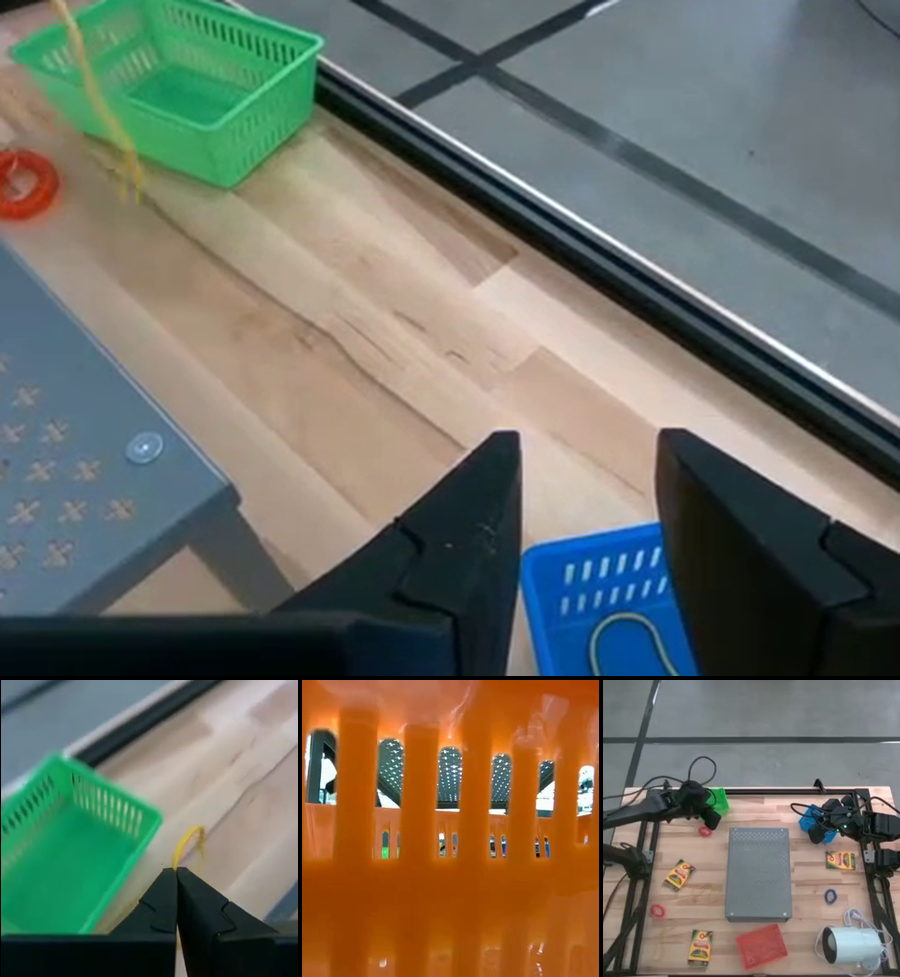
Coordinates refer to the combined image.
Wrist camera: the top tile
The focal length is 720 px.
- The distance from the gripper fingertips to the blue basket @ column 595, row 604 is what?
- approx. 20.6 cm
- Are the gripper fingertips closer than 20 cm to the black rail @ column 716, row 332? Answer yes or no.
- no
